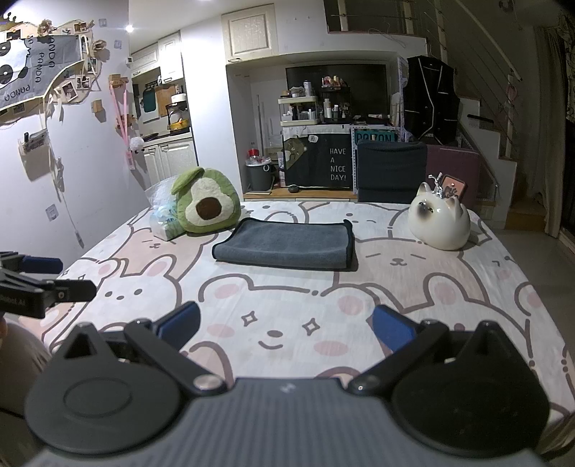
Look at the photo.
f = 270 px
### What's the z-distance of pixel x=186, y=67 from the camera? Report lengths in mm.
1933

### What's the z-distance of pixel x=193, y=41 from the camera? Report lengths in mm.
1782

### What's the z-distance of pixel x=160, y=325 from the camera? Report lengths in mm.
93

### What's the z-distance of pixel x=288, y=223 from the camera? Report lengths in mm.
689

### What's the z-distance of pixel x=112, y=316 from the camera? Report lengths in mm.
434

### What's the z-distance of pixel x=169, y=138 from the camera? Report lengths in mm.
2368

